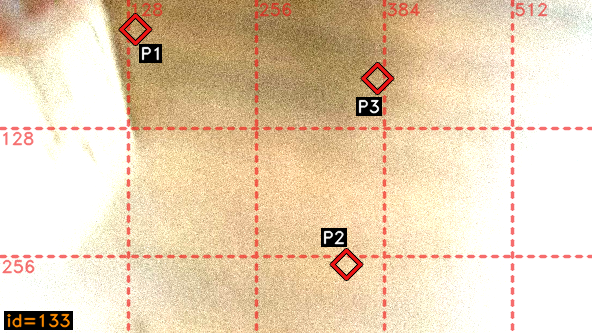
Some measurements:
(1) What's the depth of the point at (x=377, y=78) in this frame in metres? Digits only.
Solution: 0.117
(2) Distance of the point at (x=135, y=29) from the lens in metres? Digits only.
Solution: 0.120
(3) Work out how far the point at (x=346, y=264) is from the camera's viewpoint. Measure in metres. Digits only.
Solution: 0.140
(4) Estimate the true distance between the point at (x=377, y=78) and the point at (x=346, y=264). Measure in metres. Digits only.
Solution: 0.041
